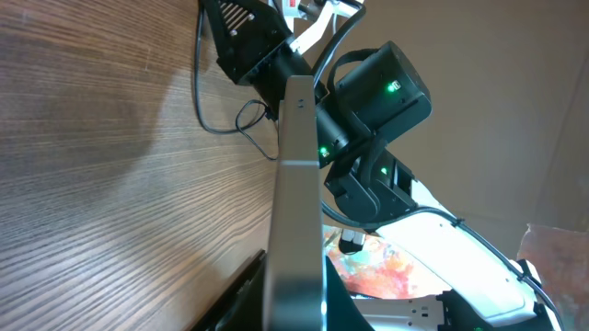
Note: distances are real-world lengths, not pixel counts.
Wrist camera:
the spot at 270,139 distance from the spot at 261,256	11.0in
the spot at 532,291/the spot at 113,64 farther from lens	The spot at 532,291
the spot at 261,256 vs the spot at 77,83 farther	The spot at 261,256
